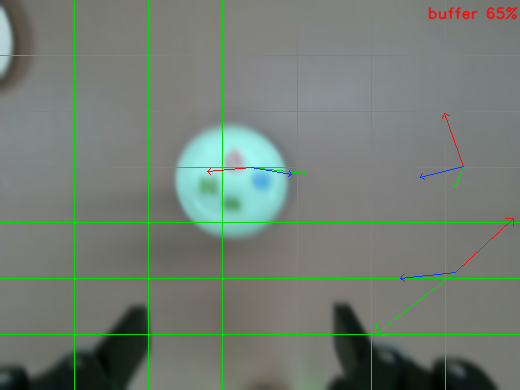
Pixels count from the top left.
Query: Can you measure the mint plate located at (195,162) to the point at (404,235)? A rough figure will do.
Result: 42 centimeters
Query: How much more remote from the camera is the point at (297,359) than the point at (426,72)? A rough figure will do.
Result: 10 centimeters
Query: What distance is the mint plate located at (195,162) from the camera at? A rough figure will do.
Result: 58 centimeters
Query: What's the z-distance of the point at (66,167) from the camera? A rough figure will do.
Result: 59 centimeters
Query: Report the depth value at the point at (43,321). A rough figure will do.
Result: 64 centimeters
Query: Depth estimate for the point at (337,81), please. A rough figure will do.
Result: 55 centimeters
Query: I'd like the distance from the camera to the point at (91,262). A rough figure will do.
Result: 62 centimeters
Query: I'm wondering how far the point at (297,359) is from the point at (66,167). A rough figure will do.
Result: 59 centimeters
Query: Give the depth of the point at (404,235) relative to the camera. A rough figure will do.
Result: 60 centimeters
